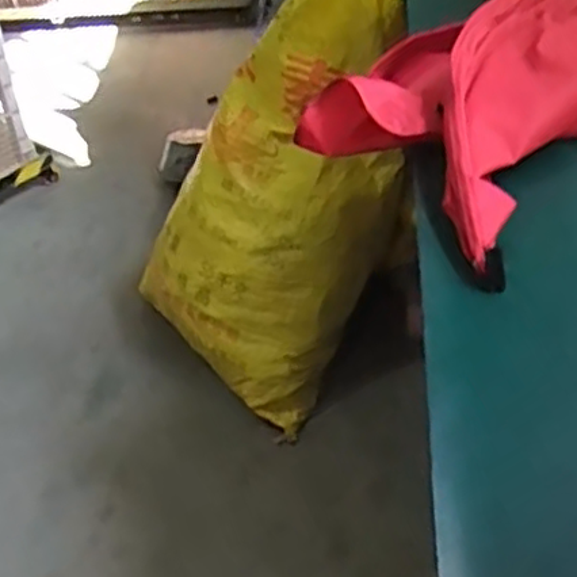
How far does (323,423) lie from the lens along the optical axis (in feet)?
5.060

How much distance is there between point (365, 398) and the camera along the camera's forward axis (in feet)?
5.061

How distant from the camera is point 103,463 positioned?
1.559 m

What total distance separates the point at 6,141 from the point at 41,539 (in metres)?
1.052

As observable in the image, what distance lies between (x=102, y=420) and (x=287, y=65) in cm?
76.2

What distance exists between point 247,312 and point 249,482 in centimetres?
30.3

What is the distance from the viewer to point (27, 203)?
2166 mm

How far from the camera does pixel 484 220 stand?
0.719 metres

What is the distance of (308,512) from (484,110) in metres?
0.854

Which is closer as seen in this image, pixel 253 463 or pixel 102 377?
pixel 253 463

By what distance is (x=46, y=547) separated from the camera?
4.876 feet

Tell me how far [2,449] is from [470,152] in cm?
115.4

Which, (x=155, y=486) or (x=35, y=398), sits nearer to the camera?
(x=155, y=486)

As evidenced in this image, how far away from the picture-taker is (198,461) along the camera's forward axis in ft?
5.035

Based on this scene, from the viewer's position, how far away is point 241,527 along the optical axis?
4.738 feet

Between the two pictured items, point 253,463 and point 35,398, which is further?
point 35,398

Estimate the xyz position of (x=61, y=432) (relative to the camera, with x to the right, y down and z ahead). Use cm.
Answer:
(-42.9, 27.3, 160.9)

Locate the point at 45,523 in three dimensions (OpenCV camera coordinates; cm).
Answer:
(-43.0, 41.6, 150.9)

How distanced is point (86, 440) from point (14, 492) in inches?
5.92

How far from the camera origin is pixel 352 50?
133.3 centimetres

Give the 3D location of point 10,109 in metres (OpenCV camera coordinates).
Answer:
(-0.692, -0.448, 2.108)
